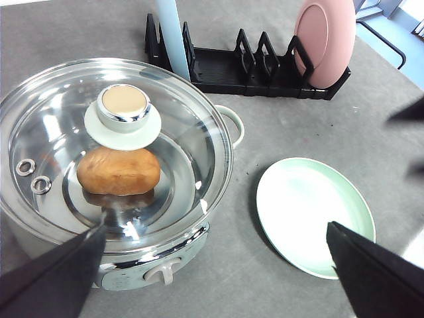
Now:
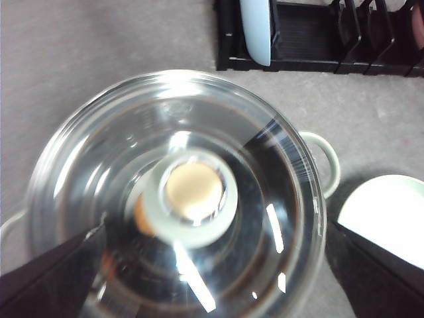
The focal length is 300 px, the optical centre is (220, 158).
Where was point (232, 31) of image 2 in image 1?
[158, 54]
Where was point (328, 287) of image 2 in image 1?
[258, 250]
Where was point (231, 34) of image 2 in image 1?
[158, 56]
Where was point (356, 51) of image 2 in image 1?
[257, 80]
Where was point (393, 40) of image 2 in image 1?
[279, 65]
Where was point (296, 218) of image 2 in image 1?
[213, 158]
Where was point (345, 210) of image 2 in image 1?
[263, 185]
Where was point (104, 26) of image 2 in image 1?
[52, 59]
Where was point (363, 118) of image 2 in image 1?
[270, 125]
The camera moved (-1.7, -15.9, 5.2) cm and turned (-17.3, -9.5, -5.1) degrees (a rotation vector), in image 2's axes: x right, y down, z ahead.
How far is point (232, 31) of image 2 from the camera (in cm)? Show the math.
In image 1: (158, 54)
Lens distortion: small
Corrected for the turn = (158, 54) rotated by (17.3, 9.5, 5.1) degrees = (218, -64)
Shift in y = -64 - 31 = -95 px
Pixels from centre = -64 - 158 = -222 px
Depth = (focal length * move down - pixels from centre * move ahead) / shift = (300 * (-15.9) - (-222) * 5.2) / (-95) = (-4770 - (-1154.4)) / (-95) = -3615.6 / (-95) = 38.1 cm
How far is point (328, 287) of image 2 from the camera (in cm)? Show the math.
In image 1: (258, 250)
Lens distortion: small
Corrected for the turn = (258, 250) rotated by (17.3, 9.5, 5.1) degrees = (303, 163)
Shift in y = 163 - 287 = -124 px
Pixels from centre = 163 - 158 = 5 px
Depth = (focal length * move down - pixels from centre * move ahead) / shift = (300 * (-15.9) - 5 * 5.2) / (-124) = (-4770 - 26) / (-124) = -4796 / (-124) = 38.7 cm
